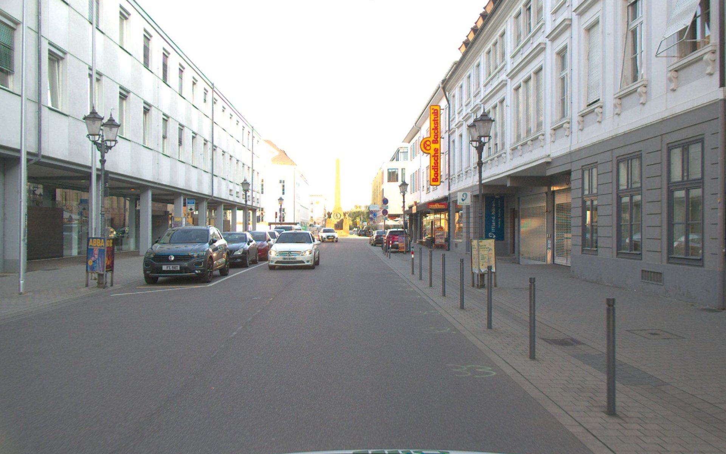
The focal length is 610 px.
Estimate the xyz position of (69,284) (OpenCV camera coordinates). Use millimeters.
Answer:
(-8197, 1589, 16717)

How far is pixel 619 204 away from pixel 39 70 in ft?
59.9

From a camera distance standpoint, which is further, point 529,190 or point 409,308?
point 529,190

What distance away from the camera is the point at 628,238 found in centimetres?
1612

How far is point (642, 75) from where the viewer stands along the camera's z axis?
14.8m

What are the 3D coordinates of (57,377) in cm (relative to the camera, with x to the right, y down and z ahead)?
(-323, 152, 632)

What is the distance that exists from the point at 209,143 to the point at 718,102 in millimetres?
37499

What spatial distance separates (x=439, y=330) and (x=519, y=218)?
2409 cm

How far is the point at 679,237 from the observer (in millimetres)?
13585

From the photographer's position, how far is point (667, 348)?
800 cm

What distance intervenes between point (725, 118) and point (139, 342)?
10803 millimetres

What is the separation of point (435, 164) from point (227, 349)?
128ft

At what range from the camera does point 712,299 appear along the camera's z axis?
11.9 metres

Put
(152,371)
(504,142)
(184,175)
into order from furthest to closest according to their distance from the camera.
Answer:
1. (184,175)
2. (504,142)
3. (152,371)

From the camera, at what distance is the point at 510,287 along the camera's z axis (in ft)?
52.5

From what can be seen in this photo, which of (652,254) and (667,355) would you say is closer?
(667,355)

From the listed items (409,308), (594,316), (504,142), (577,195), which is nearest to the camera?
(594,316)

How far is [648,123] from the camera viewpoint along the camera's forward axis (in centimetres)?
1443

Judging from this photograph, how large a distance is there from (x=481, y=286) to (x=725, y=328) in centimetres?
742

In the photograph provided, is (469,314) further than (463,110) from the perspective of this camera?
No

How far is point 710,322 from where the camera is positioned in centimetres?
989

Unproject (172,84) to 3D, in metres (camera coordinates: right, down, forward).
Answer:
(-11.23, -7.54, 34.84)

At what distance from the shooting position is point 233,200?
2119 inches
